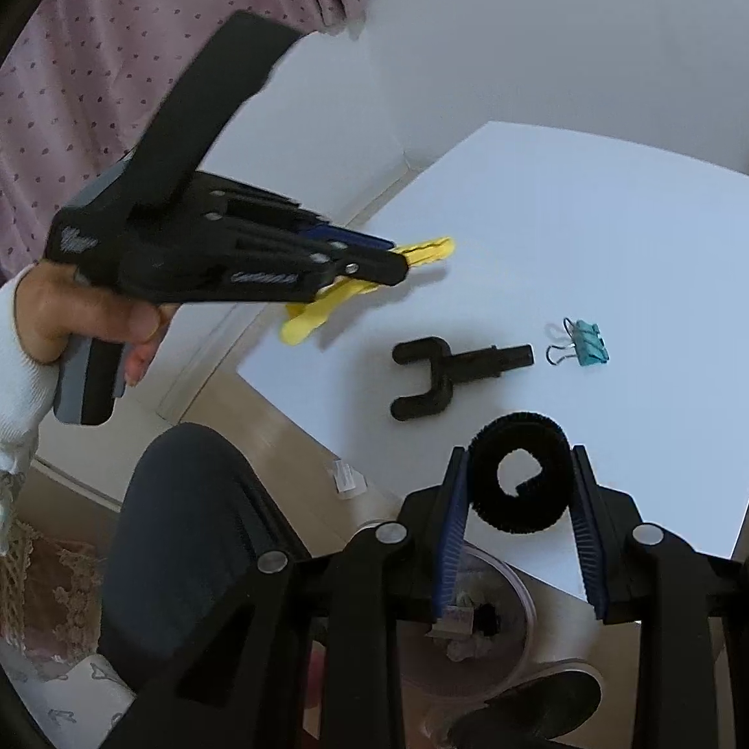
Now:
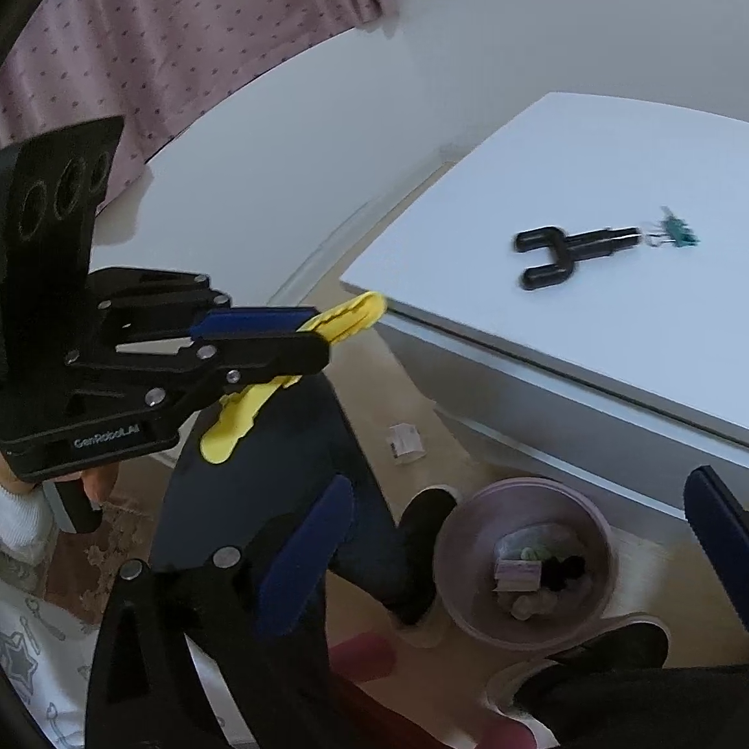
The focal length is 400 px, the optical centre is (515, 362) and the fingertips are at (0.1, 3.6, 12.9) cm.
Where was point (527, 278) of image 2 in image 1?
[395, 410]
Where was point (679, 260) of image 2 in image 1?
[582, 383]
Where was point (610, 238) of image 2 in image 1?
[496, 359]
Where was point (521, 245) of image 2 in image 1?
[398, 360]
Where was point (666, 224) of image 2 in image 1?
[572, 332]
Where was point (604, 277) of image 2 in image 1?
[487, 405]
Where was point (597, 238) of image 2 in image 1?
[480, 359]
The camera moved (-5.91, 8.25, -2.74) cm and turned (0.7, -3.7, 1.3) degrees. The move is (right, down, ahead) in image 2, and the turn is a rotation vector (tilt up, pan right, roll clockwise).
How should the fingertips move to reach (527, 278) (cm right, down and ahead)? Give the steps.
In image 1: (395, 410)
Lens distortion: small
Corrected for the turn = (395, 410) rotated by (-0.7, 3.7, -1.3) degrees = (424, 416)
Parallax in y = 416 − 278 = 138 px
Pixels from centre = 416 − 362 = 54 px
Depth = (focal length × move down − pixels from centre × move ahead) / parallax = (400 × 8.25 − 54 × (-2.74)) / 138 = (3300 − (-147.96)) / 138 = 3447.96 / 138 = 25.0 cm
Right of the camera = (x − centre x) × depth / focal length = (527 − 515) × 25.0 / 400 = 0.8 cm
Down from the camera = (y − centre y) × depth / focal length = (278 − 362) × 25.0 / 400 = -5.2 cm
From the fingertips = (right, down, depth) − fingertips = (0.8, -5.2, 25.0) − (0.1, 3.6, 12.9) = (0.7, -8.8, 12.1) cm
Between the fingers? no
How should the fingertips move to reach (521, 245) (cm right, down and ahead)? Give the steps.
In image 1: (398, 360)
Lens distortion: small
Corrected for the turn = (398, 360) rotated by (-0.7, 3.7, -1.3) degrees = (426, 367)
Parallax in y = 367 − 245 = 122 px
Pixels from centre = 367 − 362 = 5 px
Depth = (focal length × move down − pixels from centre × move ahead) / parallax = (400 × 8.25 − 5 × (-2.74)) / 122 = (3300 − (-13.7)) / 122 = 3313.7 / 122 = 27.2 cm
Right of the camera ≈ 0.4 cm
Down from the camera ≈ -8.2 cm
From the fingertips = (right, down, depth) − fingertips = (0.4, -8.2, 27.2) − (0.1, 3.6, 12.9) = (0.3, -11.8, 14.3) cm
Between the fingers? no
